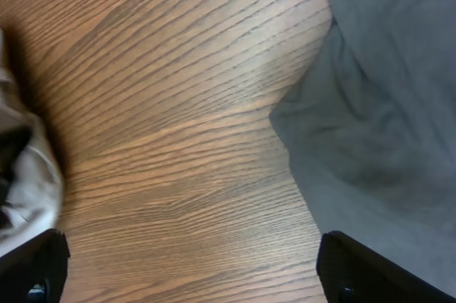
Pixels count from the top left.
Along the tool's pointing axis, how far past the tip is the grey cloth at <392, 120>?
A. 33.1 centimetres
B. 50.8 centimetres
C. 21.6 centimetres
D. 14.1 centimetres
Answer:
D.
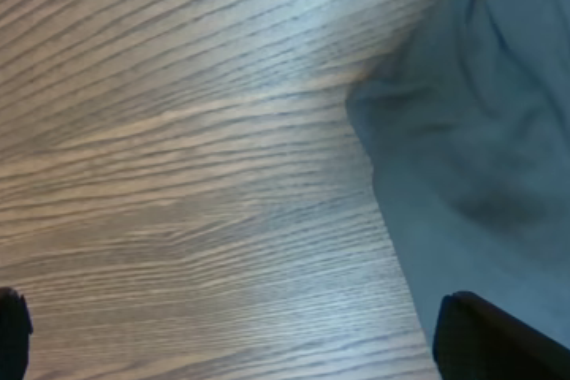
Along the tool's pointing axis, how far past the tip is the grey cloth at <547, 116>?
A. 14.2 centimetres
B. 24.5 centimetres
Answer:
A.
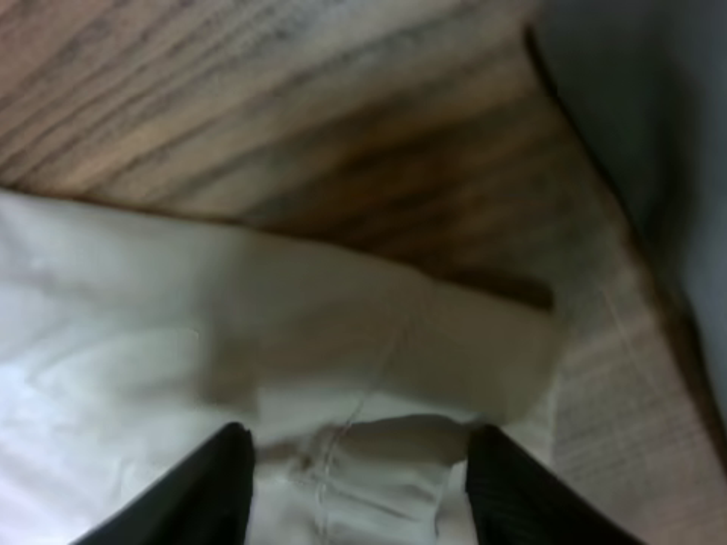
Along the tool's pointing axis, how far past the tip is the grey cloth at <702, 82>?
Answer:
0.6 centimetres
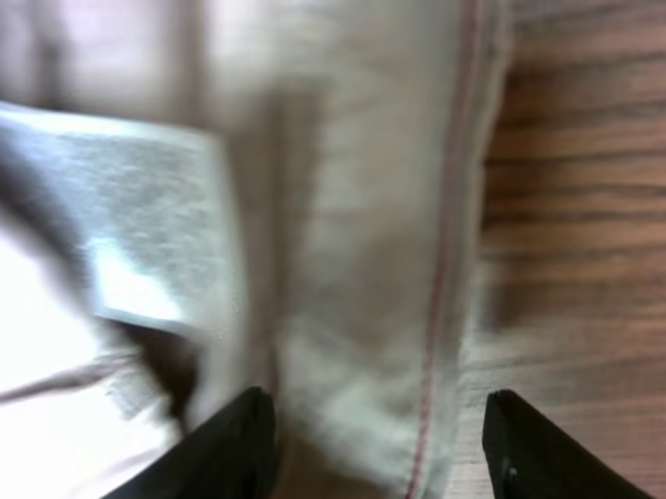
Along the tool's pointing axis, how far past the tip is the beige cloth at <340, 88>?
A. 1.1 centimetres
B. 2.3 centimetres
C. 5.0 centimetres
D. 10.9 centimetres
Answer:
B.
